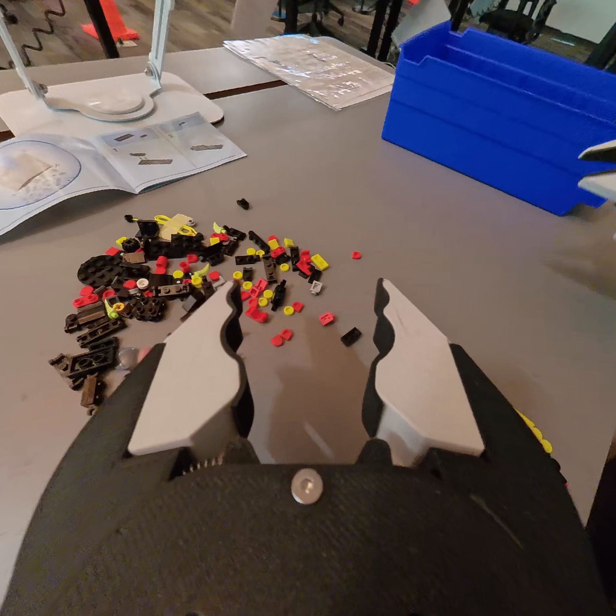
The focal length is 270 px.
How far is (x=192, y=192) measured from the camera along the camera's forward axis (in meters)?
0.28

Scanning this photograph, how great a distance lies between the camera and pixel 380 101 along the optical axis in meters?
0.47

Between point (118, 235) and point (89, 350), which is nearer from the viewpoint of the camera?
point (89, 350)

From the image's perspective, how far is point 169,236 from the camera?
0.24 meters

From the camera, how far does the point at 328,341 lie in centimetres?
21.1

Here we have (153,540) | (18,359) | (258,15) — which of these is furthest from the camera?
(258,15)

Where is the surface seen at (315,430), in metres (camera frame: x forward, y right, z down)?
(0.177, 0.005, 0.080)

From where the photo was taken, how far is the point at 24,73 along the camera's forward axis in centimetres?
27.5

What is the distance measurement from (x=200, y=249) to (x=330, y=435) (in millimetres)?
183

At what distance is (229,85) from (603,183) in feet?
1.62

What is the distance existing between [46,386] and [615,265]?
548 mm

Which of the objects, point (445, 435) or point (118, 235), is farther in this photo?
point (118, 235)

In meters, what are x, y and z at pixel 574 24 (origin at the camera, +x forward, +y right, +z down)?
(3.843, 3.968, -4.224)

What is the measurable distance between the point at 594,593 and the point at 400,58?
44.1 centimetres

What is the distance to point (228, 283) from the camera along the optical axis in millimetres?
124

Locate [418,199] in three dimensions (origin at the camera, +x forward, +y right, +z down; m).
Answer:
(0.326, 0.137, -0.134)

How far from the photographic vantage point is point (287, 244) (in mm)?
254

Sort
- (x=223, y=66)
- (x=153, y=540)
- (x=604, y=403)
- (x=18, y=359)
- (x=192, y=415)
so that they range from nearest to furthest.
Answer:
1. (x=153, y=540)
2. (x=192, y=415)
3. (x=18, y=359)
4. (x=604, y=403)
5. (x=223, y=66)

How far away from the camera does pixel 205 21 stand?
2658 mm

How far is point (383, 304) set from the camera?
0.388ft

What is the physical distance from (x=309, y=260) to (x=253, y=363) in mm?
108

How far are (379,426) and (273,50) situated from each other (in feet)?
2.33
